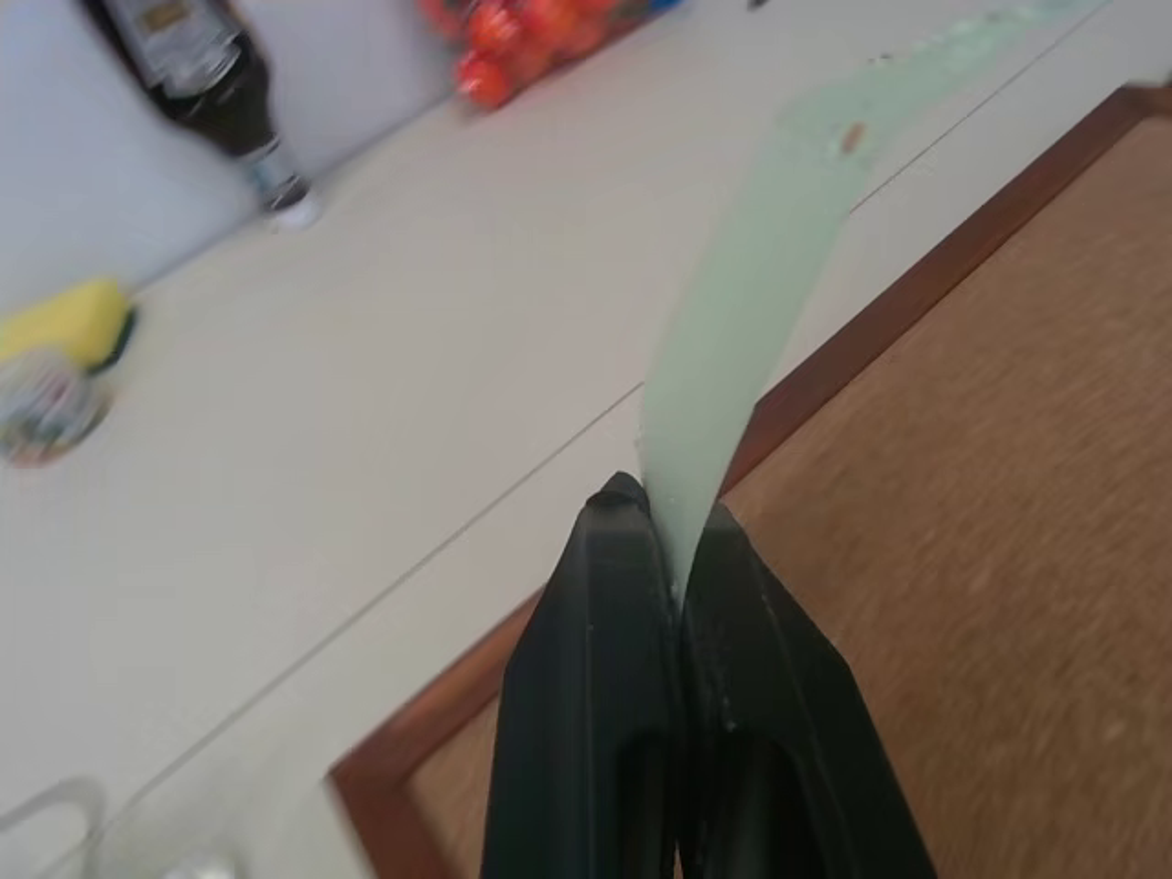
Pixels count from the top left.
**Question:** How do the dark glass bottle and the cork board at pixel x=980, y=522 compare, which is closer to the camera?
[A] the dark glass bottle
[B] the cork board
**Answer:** B

